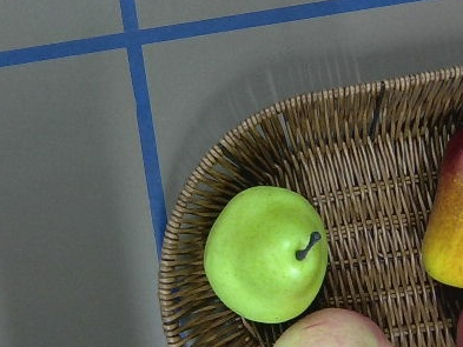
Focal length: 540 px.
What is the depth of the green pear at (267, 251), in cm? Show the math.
Actual size ≈ 7.5 cm
Edges: (245, 318), (288, 191)
Size in pixels = √((288 - 245)² + (318 - 191)²) = 134 px
Depth = focal length · actual size / size in pixels = 540 · 7.5 / 134 = 30.2 cm
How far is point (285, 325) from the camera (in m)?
0.35
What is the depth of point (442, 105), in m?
0.34
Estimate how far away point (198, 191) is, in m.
0.33
